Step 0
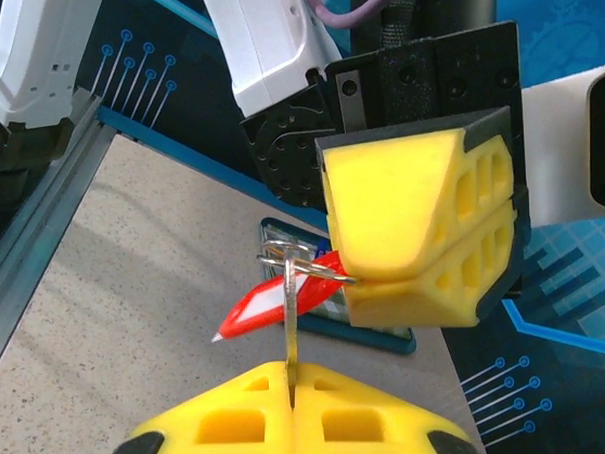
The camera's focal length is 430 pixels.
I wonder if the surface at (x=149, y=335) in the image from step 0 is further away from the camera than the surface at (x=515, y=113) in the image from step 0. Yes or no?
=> yes
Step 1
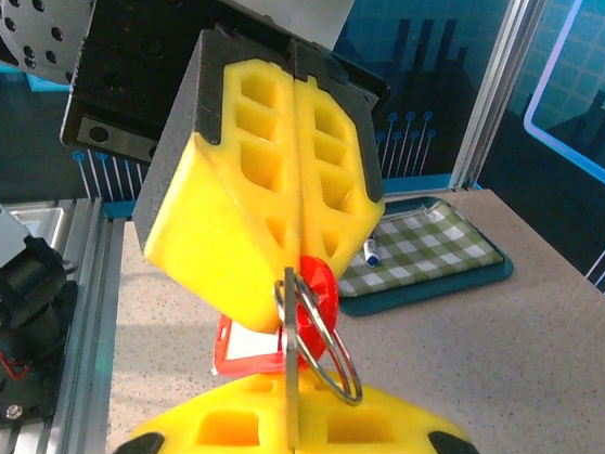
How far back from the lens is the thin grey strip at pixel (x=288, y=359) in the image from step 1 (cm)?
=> 7.0
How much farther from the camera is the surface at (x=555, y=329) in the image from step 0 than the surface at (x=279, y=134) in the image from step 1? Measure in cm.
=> 59.2
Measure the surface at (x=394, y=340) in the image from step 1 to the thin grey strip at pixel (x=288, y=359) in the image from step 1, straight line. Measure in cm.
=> 50.9
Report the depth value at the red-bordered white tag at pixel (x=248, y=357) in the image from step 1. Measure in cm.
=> 9.4
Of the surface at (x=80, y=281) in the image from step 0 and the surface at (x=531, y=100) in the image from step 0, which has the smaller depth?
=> surface at (x=531, y=100) in the image from step 0
